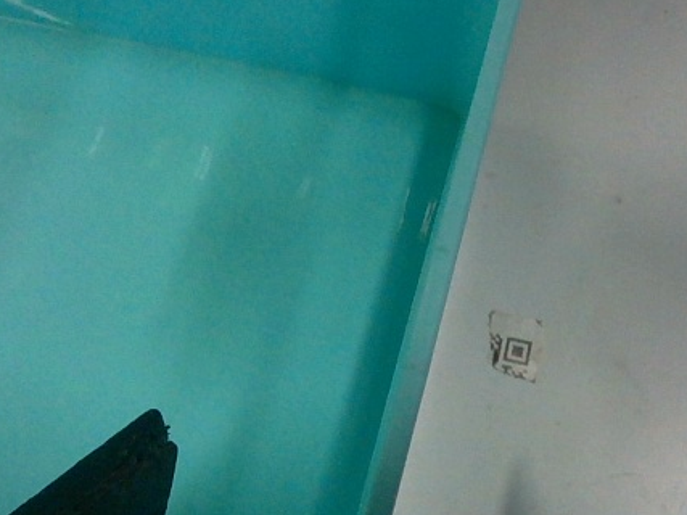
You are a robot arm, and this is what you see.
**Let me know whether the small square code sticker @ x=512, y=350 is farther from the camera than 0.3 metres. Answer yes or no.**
No.

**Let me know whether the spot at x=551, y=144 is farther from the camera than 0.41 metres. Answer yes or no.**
No.

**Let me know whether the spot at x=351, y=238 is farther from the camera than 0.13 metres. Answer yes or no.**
Yes.

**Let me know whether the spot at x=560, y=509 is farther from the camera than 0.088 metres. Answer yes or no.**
Yes.

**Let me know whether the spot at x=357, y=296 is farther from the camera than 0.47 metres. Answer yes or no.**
No.

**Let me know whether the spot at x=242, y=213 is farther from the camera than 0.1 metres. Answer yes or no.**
Yes.

